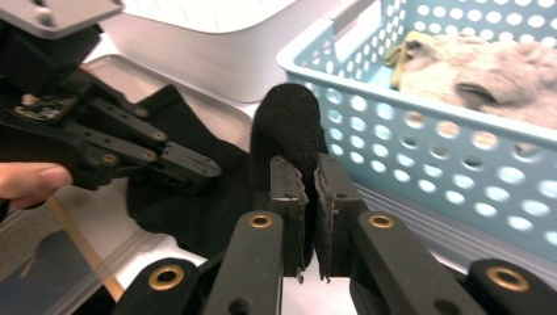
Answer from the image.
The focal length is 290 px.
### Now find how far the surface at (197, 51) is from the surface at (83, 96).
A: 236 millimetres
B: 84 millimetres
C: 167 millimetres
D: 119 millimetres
D

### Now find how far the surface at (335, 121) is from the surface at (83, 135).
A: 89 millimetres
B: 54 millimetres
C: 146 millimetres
C

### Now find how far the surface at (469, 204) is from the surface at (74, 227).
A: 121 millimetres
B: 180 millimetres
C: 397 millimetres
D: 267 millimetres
D

